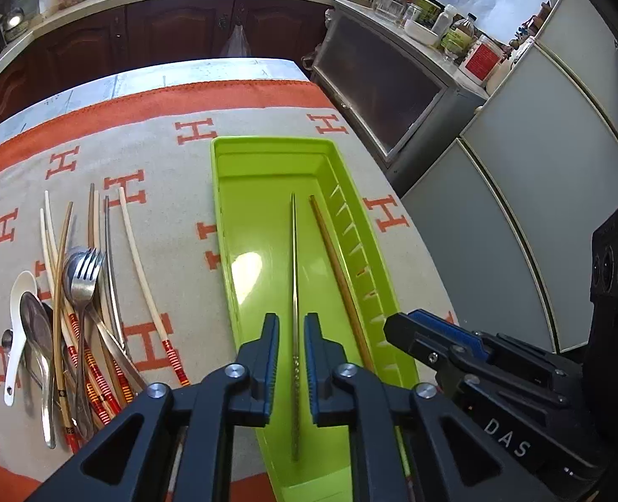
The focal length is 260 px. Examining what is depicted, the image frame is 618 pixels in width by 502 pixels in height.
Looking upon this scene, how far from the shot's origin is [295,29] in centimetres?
70.8

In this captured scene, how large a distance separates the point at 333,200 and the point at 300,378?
6.37 inches

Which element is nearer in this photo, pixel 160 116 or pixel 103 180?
pixel 103 180

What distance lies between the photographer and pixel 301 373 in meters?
0.180

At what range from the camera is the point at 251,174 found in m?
0.237

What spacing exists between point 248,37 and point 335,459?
1.082 meters

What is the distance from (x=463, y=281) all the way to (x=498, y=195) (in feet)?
0.759

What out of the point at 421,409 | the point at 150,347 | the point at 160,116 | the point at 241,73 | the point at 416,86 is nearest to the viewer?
the point at 421,409

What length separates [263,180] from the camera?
0.245m

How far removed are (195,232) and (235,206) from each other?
0.141ft

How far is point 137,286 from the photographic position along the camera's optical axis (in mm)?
169

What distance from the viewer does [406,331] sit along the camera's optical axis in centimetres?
12.8

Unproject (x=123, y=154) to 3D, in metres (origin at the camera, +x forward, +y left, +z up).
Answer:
(0.210, 0.198, 0.105)

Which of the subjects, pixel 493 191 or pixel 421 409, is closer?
pixel 421 409

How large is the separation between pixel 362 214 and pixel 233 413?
0.581 ft

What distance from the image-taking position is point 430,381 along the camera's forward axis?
0.678ft

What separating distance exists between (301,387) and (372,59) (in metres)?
0.840

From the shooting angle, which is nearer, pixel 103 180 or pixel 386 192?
pixel 103 180

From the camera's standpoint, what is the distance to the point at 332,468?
150 mm

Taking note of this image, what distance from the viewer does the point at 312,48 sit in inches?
31.80

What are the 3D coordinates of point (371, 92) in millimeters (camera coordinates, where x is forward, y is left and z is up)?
(668, -200, 483)

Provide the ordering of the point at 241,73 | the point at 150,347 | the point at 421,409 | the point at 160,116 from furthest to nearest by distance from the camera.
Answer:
1. the point at 241,73
2. the point at 160,116
3. the point at 150,347
4. the point at 421,409

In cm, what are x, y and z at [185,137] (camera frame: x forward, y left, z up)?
(24.3, 13.5, 12.7)
